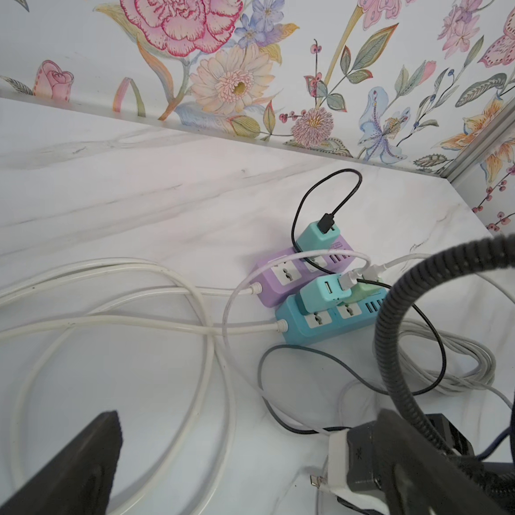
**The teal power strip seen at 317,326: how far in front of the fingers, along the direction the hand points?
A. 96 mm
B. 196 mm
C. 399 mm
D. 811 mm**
B

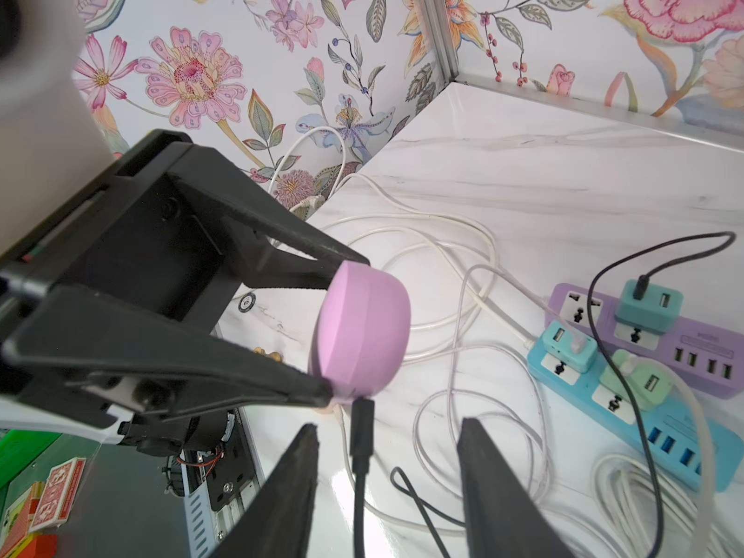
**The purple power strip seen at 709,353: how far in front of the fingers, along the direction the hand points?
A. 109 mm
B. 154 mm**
B

